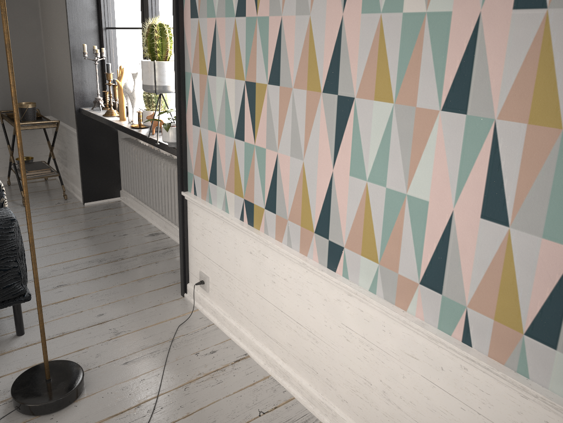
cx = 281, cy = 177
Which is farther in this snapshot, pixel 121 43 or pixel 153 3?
pixel 121 43

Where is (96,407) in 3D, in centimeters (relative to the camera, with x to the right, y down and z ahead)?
(-70, 86, 183)

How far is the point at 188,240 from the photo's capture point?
2550 millimetres

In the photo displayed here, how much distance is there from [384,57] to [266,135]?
2.08 ft

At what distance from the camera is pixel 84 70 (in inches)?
147

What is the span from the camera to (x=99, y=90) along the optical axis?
384 cm

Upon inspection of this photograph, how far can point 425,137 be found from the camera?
130 cm

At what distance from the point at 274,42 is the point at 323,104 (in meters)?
0.33

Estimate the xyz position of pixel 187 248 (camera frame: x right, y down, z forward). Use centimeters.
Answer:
(-50, 37, 256)

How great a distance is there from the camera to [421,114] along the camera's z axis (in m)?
1.29

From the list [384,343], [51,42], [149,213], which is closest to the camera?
[384,343]

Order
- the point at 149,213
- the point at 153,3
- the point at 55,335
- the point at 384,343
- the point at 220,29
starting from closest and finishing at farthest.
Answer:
the point at 384,343, the point at 220,29, the point at 55,335, the point at 153,3, the point at 149,213

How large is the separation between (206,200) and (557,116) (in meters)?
1.63

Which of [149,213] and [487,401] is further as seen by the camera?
[149,213]

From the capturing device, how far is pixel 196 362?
210 centimetres

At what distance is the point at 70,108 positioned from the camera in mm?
4008

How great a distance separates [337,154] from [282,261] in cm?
55

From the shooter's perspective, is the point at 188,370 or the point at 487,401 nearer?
the point at 487,401

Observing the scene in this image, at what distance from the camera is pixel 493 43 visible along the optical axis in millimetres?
1110

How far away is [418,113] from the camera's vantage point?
1300mm

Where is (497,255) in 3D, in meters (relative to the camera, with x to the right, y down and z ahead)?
(0.52, 0.19, 1.18)

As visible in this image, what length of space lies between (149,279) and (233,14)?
162 cm

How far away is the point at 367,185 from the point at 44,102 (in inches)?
157
